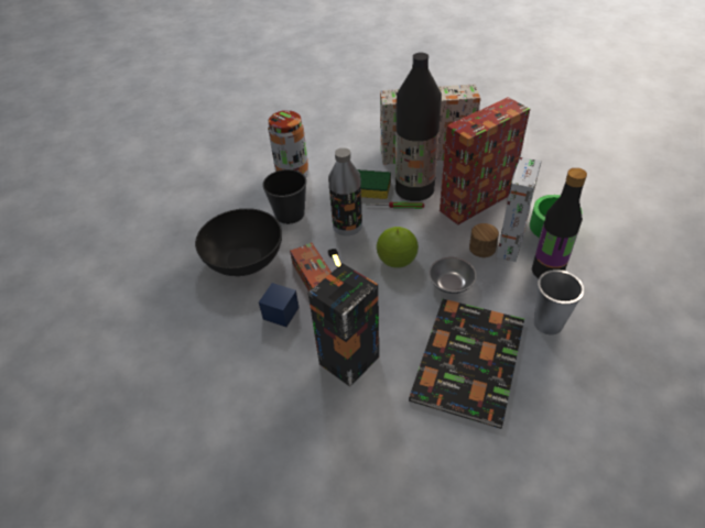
Question: Tell me how far into the scene the box located at x=346, y=322 sits, measured from the camera. [m]
Answer: 0.792 meters or so.

Question: depth of the cube located at x=279, y=305
[m]
Answer: The depth is 0.974 meters.

Question: Need to know if the point at x=398, y=178 is further from the camera than the point at x=329, y=416. Yes or no?
Answer: Yes.

Question: Next: the point at x=530, y=18 or the point at x=371, y=231, which is closer to the camera?
Answer: The point at x=371, y=231, by the look of it.

Question: Is it the case that the point at x=479, y=315 is closer to the camera than the point at x=147, y=179? Yes or no?
Answer: Yes.

Question: Find the depth of the cup located at x=284, y=186. [m]
Answer: I'd estimate 1.204 meters.

Question: Check whether the distance from the camera to the point at x=444, y=201 is below 2.3 meters. Yes or no?
Answer: Yes.

